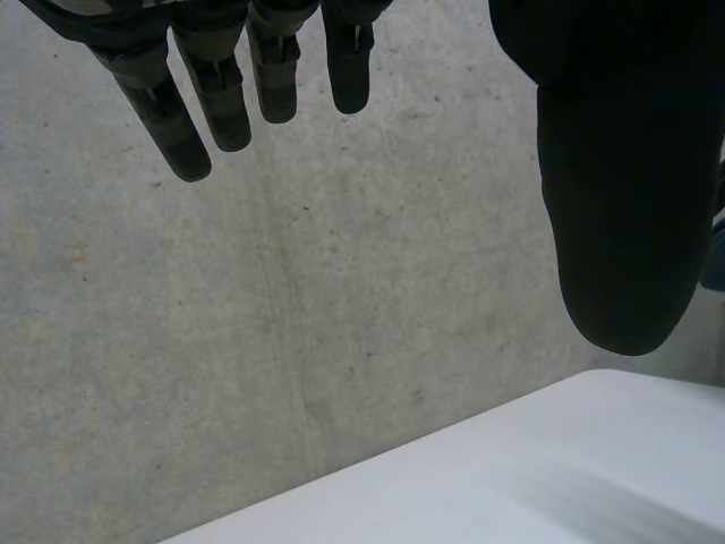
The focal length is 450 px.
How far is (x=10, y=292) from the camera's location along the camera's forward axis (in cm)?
55.2

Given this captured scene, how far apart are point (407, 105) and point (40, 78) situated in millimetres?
547

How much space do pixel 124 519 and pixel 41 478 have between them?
0.383ft

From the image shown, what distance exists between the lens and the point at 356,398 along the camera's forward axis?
0.735 metres

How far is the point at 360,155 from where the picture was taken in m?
0.754

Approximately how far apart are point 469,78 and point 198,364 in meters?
0.707

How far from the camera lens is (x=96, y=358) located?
0.587 meters

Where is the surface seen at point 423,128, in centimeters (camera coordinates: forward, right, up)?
(80.6, 10.8, 26.7)

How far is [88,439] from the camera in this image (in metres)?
0.580

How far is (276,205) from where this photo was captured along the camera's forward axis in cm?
69.3

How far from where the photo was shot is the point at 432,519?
537mm

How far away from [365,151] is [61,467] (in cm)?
63.3

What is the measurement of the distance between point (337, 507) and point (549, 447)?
1.057 ft

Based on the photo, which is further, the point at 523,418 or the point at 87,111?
the point at 523,418

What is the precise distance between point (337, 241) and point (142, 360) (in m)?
0.336

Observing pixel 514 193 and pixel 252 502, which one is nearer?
pixel 252 502

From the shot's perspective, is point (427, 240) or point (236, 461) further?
point (427, 240)

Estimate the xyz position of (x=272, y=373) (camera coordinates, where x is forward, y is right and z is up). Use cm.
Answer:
(68.1, -14.0, -15.0)

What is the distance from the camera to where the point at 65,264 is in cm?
57.6

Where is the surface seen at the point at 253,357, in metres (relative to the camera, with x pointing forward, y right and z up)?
(0.670, -0.166, -0.123)

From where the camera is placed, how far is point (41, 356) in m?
0.562
